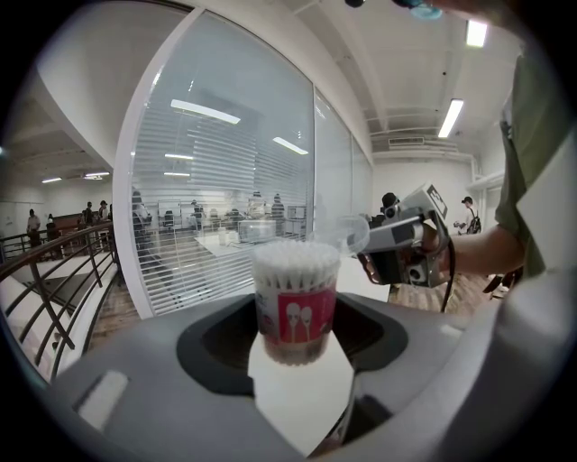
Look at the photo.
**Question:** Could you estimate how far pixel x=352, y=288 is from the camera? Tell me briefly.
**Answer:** 64.1 cm from the camera.

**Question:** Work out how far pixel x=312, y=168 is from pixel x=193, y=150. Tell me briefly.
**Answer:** roughly 80.8 cm

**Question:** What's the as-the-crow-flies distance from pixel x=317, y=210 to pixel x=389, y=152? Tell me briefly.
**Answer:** It's about 336.7 cm.

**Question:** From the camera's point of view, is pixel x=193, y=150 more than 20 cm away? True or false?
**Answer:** True.

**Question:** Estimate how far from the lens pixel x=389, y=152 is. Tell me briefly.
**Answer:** I'd say 275.0 cm.

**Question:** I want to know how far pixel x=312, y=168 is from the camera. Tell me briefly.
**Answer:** Roughly 98.9 cm from the viewpoint.

